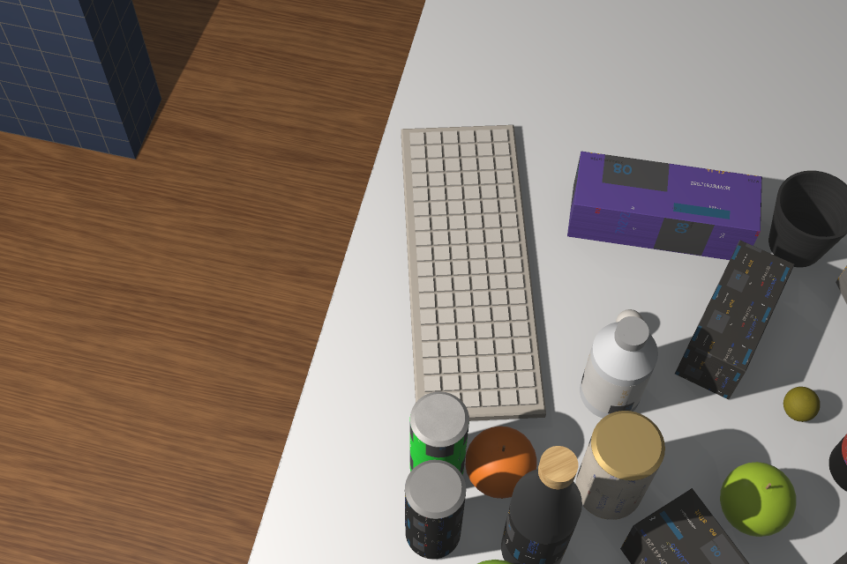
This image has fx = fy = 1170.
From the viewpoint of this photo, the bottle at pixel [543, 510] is 964 mm away.
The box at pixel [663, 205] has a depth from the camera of 1230 mm.
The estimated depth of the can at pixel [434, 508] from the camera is 1000 mm.
